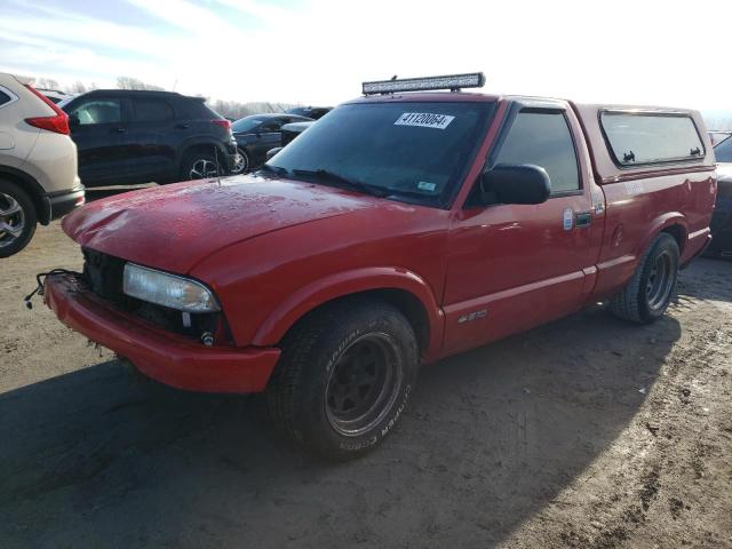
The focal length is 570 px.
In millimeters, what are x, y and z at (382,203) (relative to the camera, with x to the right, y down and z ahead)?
(82, -354, 2820)

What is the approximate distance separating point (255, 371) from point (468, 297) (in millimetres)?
1284

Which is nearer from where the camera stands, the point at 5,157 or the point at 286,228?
the point at 286,228

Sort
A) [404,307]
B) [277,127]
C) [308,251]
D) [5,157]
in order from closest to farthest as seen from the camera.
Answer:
[308,251]
[404,307]
[5,157]
[277,127]

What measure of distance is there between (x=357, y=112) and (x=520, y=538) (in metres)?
2.63

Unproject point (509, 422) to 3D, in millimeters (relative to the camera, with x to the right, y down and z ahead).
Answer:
(788, 813, 3129)

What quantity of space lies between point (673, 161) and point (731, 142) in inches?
180

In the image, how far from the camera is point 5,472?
247 cm

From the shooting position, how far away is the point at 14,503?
229 centimetres

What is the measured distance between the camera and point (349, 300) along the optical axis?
101 inches

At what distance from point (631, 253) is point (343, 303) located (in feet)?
8.62

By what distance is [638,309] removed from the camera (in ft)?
15.0

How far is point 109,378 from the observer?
3.33m

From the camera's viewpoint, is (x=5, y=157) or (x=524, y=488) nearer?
(x=524, y=488)

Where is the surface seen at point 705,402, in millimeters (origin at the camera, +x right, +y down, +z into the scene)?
(2049, 770, 3445)

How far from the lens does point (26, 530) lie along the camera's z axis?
2162 millimetres

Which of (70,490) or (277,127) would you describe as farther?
(277,127)

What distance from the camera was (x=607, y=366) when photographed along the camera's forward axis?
3.92 meters

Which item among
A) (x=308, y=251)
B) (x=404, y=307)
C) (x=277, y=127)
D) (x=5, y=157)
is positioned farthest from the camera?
(x=277, y=127)

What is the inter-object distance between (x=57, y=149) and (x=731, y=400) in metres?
6.14

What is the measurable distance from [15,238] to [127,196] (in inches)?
127

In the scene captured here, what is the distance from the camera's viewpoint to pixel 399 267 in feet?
8.64

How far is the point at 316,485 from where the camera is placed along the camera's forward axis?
2525 millimetres
